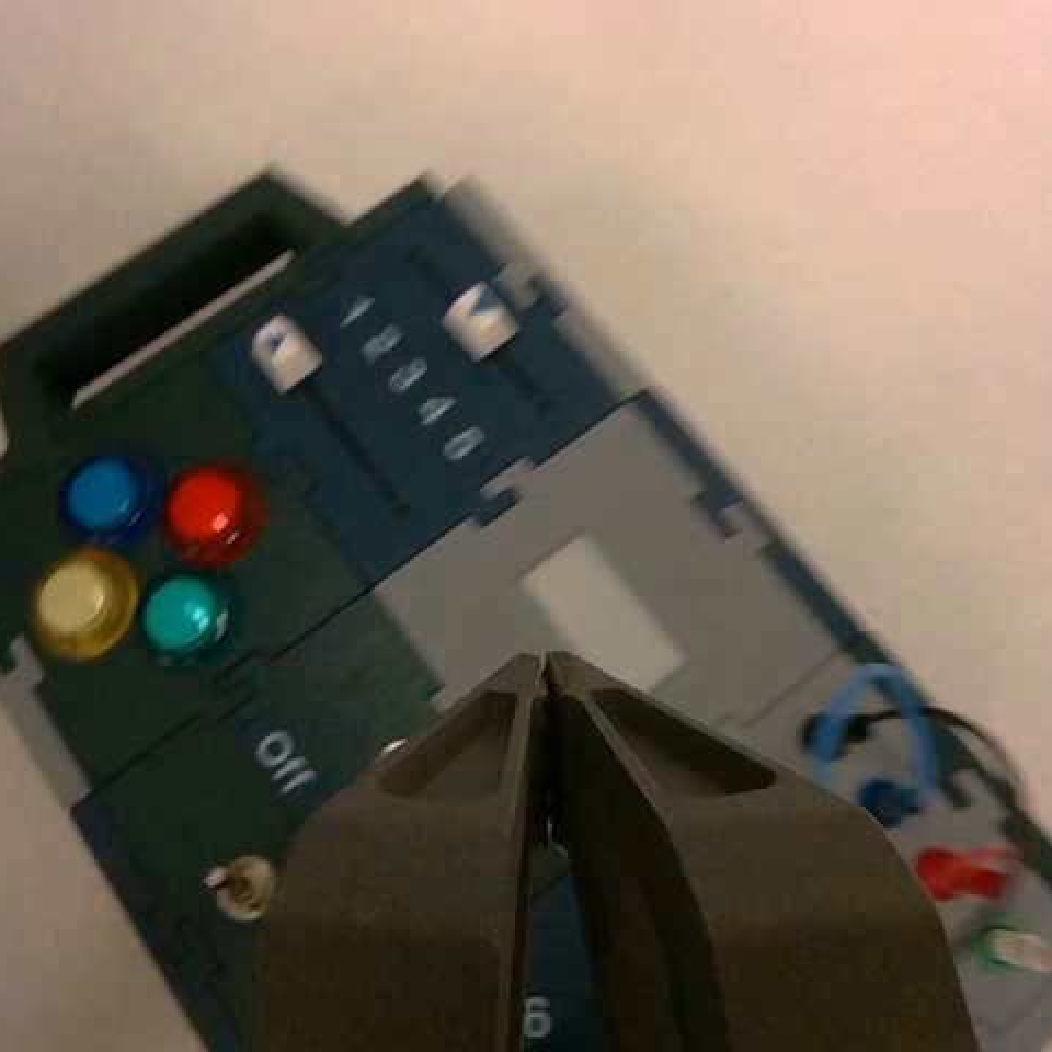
To grasp the red button, the gripper must open about 3cm.
The camera is separated from the red button by 28cm.
